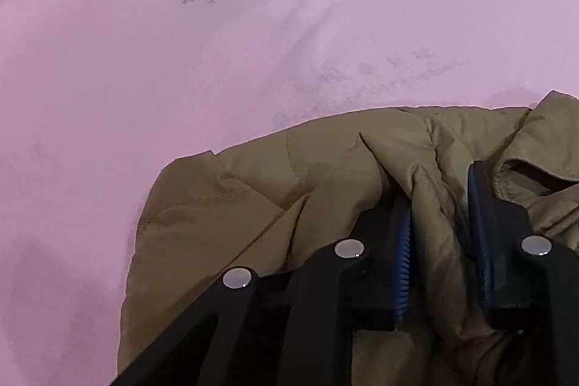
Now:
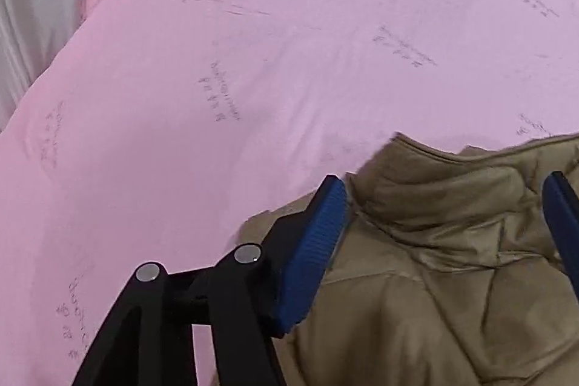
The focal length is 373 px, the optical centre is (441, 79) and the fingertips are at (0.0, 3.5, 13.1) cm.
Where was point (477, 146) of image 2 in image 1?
[565, 93]
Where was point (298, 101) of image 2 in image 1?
out of view
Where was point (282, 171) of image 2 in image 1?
[263, 79]
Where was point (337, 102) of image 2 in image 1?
[363, 0]
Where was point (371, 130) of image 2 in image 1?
[408, 45]
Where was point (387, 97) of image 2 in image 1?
[432, 7]
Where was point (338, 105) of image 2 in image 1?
[363, 6]
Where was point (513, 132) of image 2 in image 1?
out of view
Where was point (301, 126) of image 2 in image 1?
[303, 24]
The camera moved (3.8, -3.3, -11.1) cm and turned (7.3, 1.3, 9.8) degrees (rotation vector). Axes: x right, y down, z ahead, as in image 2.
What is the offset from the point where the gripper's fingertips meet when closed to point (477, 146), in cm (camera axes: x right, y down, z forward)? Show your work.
In image 1: (565, 93)
Lens distortion: small
With the camera's turn undone = (565, 93) rotated by (-7.3, -1.3, -9.8) degrees = (561, 120)
Shift in x = 561 - 477 = 84 px
Pixels from centre = 561 - 441 = 120 px
Depth = (focal length * move right - pixels from centre * move ahead) / shift = (373 * 3.8 - 120 * (-11.1)) / 84 = (1417.4 - (-1332)) / 84 = 2749.4 / 84 = 32.7 cm
Right of the camera = (x - centre x) * depth / focal length = (477 - 441) * 32.7 / 373 = 3.2 cm
Down from the camera = (y - centre y) * depth / focal length = (146 - 79) * 32.7 / 373 = 5.9 cm
From the fingertips = (right, down, depth) - fingertips = (3.2, 5.9, 32.7) - (0.0, 3.5, 13.1) = (3.2, 2.4, 19.6) cm
Would the fingertips close on that exact spot? no
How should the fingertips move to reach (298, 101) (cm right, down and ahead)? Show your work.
In image 1: out of view, so can't triangulate
Depth by eye ~ 34.5 cm
Right of the camera ~ -14.1 cm
Down from the camera ~ 2.2 cm
From the fingertips = (right, down, depth) - fingertips = (-14.1, 2.2, 34.5) - (0.0, 3.5, 13.1) = (-14.1, -1.3, 21.4) cm
Would the fingertips close on that exact spot? no
